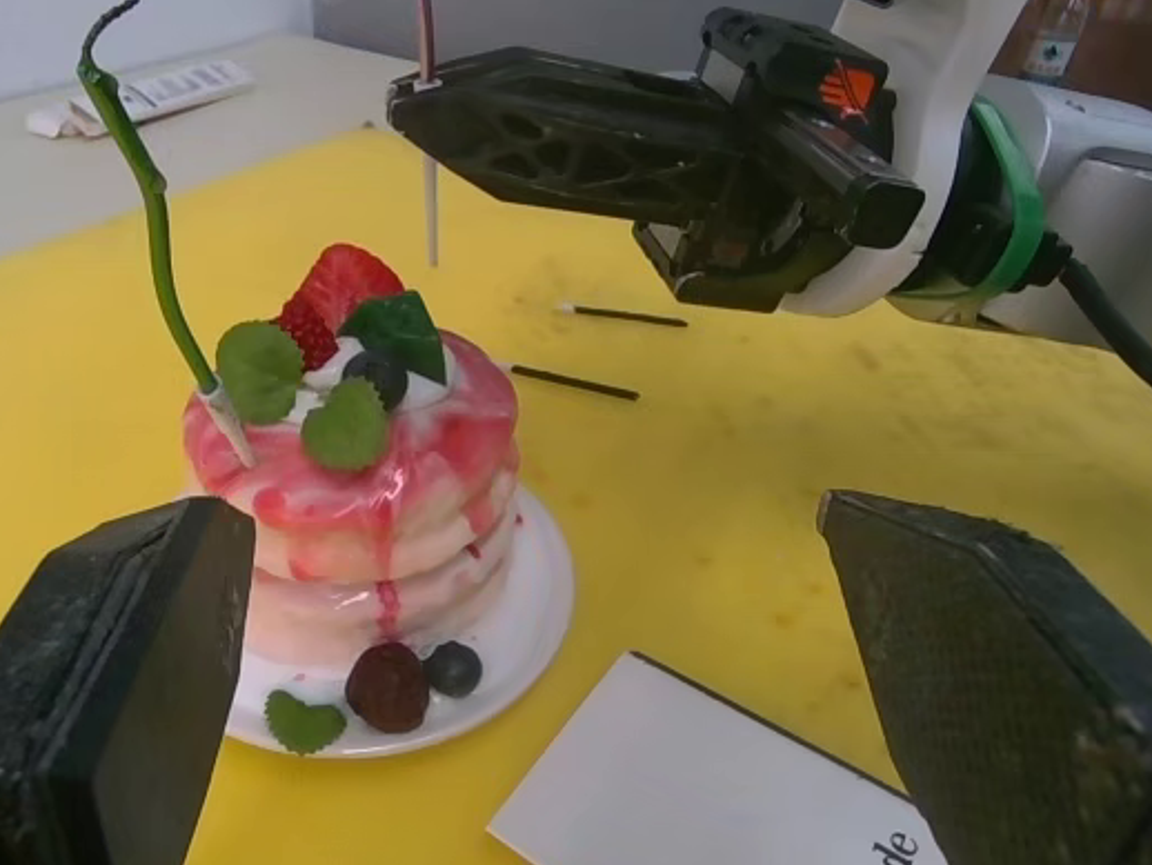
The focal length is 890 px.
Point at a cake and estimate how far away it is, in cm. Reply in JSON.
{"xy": [359, 465], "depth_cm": 19.0}
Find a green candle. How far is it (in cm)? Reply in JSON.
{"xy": [156, 207], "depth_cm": 15.1}
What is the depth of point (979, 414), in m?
0.349
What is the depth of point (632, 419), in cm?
33.8
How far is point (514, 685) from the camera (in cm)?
22.4
